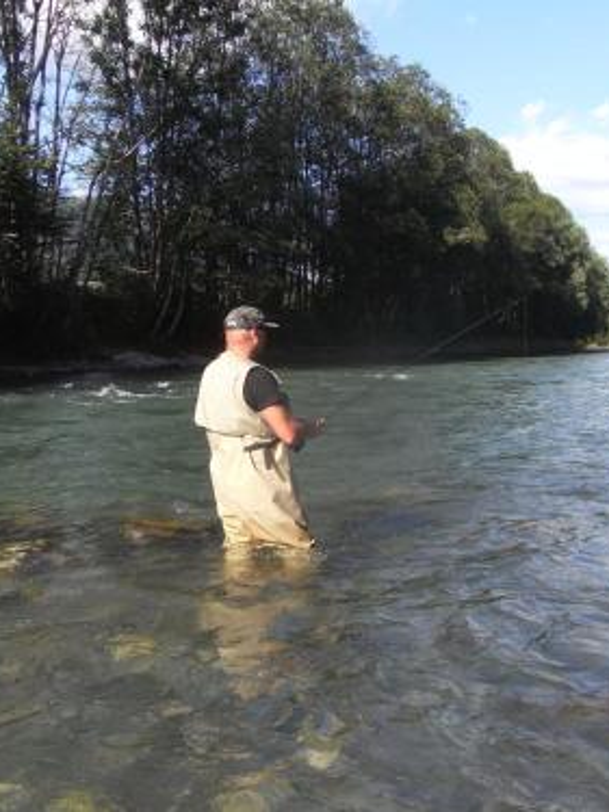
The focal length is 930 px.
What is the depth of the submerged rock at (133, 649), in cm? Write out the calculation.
Edge pixels: (109, 648), (157, 645)
Physical size: about 26.6 cm
Size in pixels = sqrt((157 - 109)^2 + (648 - 645)^2) = 48 px
Depth = focal length * physical size / size in pixels = 930 * 26.6 / 48 = 515.4 cm
